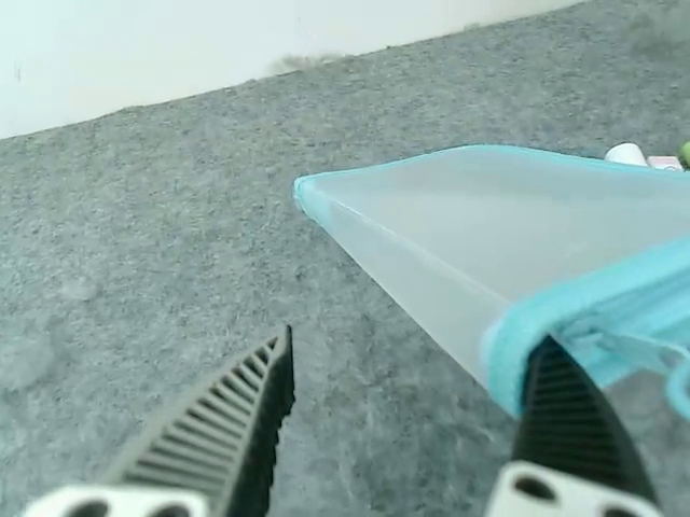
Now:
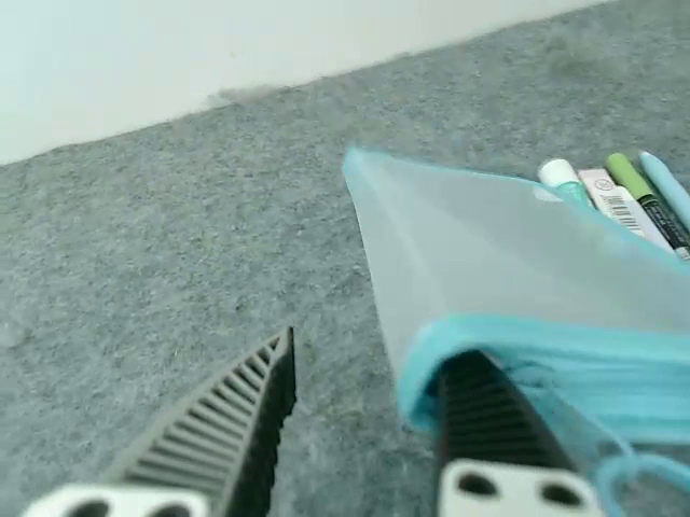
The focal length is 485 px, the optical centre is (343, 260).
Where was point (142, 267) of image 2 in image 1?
[206, 231]
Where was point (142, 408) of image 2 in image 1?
[207, 367]
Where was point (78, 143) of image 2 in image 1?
[144, 105]
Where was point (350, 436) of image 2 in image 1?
[406, 408]
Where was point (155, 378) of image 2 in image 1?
[219, 339]
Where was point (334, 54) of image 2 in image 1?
[401, 23]
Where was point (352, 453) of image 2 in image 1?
[408, 425]
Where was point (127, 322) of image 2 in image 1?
[192, 283]
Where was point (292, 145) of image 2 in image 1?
[354, 117]
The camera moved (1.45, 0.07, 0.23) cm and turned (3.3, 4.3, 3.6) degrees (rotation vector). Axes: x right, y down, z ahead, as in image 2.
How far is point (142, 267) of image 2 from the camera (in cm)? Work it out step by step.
Same point in image 1: (206, 231)
Lens distortion: small
With the camera's turn undone = (206, 231) rotated by (-3.3, -4.3, -3.6) degrees = (165, 269)
Parallax in x = 165 − 142 = 23 px
Pixels from centre = 165 − 343 = -178 px
Depth = (focal length × move right − pixels from centre × move ahead) / parallax = (485 × 1.45 − (-178) × 0.23) / 23 = (703.25 − (-40.94)) / 23 = 744.19 / 23 = 32.4 cm
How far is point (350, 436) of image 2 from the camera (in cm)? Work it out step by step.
Same point in image 1: (406, 408)
Lens distortion: small
With the camera's turn undone = (406, 408) rotated by (-3.3, -4.3, -3.6) degrees = (380, 435)
Parallax in x = 380 − 350 = 30 px
Pixels from centre = 380 − 343 = 37 px
Depth = (focal length × move right − pixels from centre × move ahead) / parallax = (485 × 1.45 − 37 × 0.23) / 30 = (703.25 − 8.51) / 30 = 694.74 / 30 = 23.2 cm
